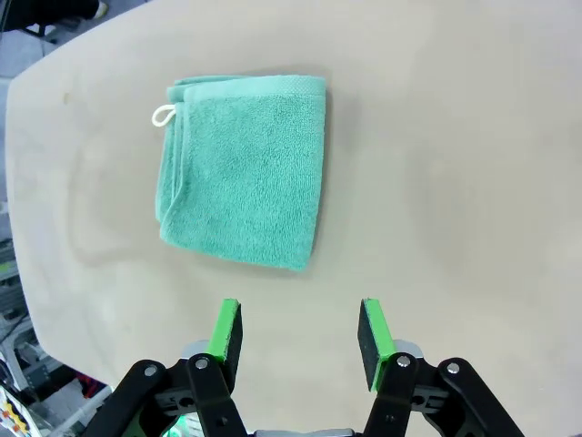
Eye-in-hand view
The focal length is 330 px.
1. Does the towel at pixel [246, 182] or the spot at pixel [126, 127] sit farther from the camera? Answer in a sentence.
Between the towel at pixel [246, 182] and the spot at pixel [126, 127], the one lying at greater depth is the spot at pixel [126, 127].
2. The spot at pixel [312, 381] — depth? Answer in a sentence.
Along the camera's viewing axis, the spot at pixel [312, 381] is 363 mm out.
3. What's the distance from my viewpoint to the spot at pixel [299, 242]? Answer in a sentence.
From the lens, the spot at pixel [299, 242] is about 312 mm away.
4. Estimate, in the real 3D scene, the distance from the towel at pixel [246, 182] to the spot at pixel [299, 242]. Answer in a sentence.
The straight-line distance between the towel at pixel [246, 182] and the spot at pixel [299, 242] is 79 mm.
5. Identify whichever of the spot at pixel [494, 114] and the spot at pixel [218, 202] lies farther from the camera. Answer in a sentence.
Of the spot at pixel [494, 114] and the spot at pixel [218, 202], the one farther from the camera is the spot at pixel [218, 202].
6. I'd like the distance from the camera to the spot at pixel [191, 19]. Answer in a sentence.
From the lens, the spot at pixel [191, 19] is about 322 mm away.
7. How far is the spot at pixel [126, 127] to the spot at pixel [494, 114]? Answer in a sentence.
The distance from the spot at pixel [126, 127] to the spot at pixel [494, 114] is 417 mm.
